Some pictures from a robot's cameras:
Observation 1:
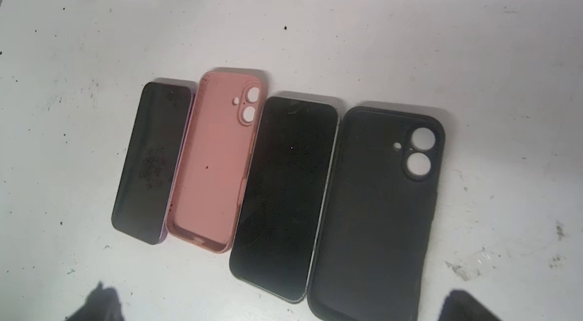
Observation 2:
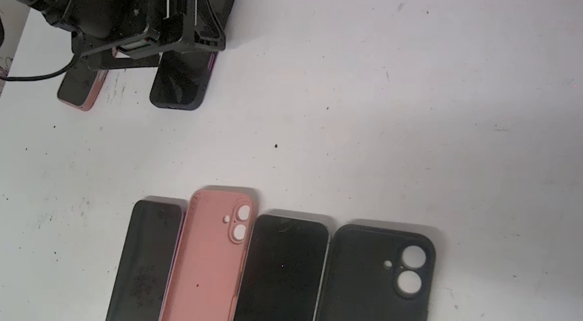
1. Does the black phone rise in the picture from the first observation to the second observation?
No.
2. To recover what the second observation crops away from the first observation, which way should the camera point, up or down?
Down.
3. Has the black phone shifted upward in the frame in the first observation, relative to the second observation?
Yes.
